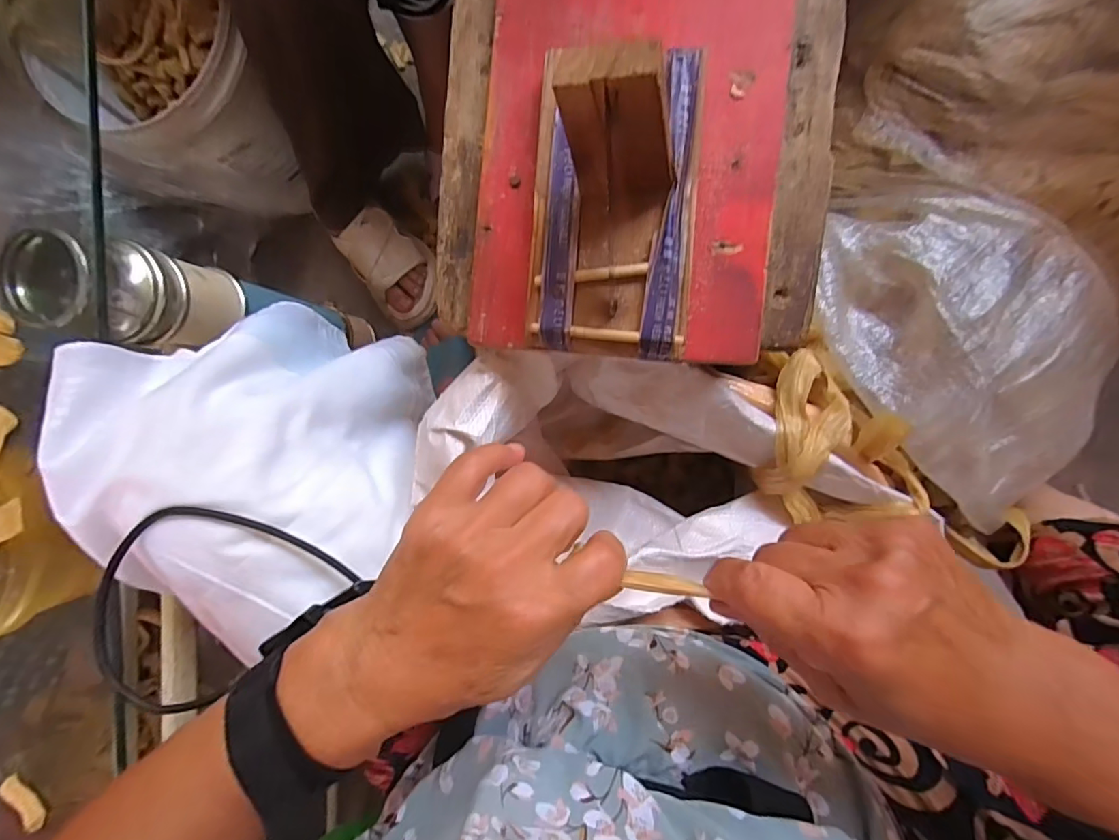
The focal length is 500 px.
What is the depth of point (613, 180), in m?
0.20
